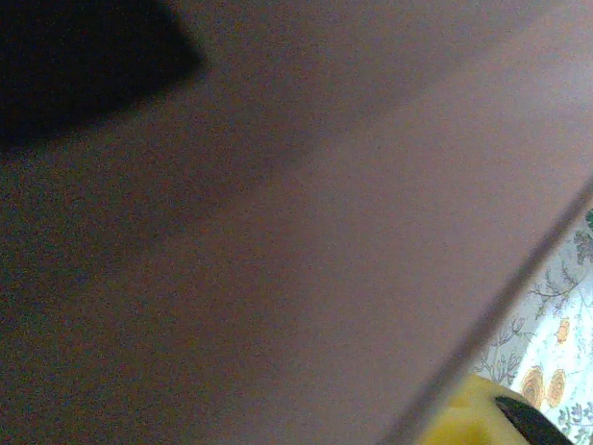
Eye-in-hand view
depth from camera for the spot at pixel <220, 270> approximately 0.104 m
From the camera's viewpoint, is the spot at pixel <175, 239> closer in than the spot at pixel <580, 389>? yes
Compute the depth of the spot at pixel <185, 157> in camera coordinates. approximately 0.097 m
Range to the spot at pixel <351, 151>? approximately 0.126 m
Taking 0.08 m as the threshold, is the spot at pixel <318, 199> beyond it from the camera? yes
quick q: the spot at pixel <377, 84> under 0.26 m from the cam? yes
